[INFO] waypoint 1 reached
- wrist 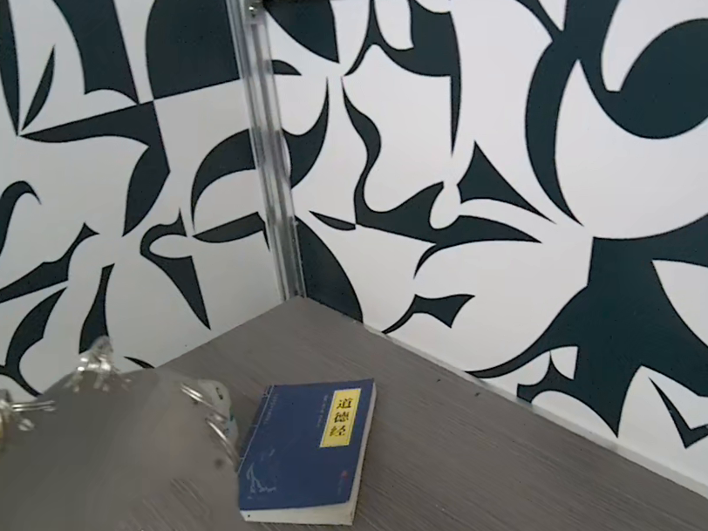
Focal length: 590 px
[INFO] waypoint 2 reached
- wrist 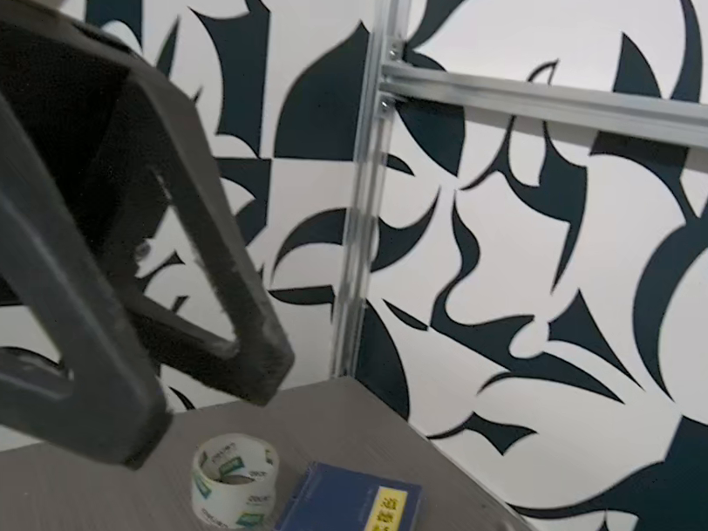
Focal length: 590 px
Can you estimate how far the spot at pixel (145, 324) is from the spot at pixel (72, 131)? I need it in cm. 4.7 centimetres
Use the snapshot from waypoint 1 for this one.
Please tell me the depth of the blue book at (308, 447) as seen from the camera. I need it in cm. 56.8 centimetres
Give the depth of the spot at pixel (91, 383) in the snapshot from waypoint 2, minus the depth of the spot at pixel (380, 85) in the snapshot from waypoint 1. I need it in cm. -59.8 centimetres
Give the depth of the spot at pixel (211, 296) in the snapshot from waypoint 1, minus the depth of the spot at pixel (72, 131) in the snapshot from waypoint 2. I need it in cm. 72.7 centimetres
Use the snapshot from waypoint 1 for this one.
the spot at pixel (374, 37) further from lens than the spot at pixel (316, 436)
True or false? True
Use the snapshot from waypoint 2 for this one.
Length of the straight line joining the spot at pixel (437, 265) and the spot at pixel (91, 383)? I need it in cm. 69.6 centimetres
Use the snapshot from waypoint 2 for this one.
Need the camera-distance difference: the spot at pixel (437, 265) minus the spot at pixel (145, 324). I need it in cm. 62.2 centimetres
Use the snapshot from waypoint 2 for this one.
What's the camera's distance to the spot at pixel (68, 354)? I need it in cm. 9.6 centimetres
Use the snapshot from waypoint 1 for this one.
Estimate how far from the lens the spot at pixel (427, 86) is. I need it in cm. 64.3 centimetres
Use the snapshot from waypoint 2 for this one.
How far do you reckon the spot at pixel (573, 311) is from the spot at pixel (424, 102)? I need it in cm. 32.5 centimetres
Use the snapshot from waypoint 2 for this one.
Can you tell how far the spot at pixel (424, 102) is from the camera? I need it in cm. 78.4 centimetres
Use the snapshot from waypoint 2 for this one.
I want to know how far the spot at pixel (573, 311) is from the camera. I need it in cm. 61.4 centimetres
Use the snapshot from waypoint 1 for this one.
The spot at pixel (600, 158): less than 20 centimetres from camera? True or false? False
